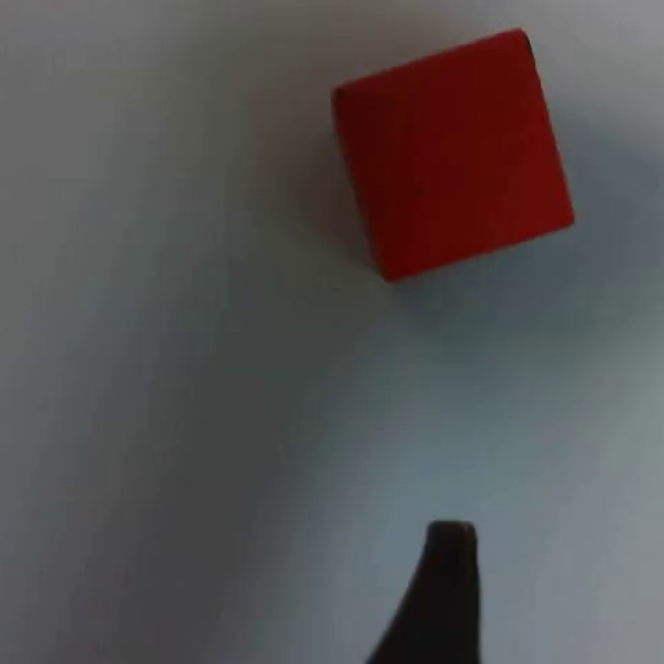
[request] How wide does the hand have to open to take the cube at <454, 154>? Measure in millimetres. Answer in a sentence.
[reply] The estimated width of the cube at <454, 154> is 51 mm.
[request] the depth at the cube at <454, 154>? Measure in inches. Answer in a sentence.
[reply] Looking through the camera, the cube at <454, 154> is about 8 in away.
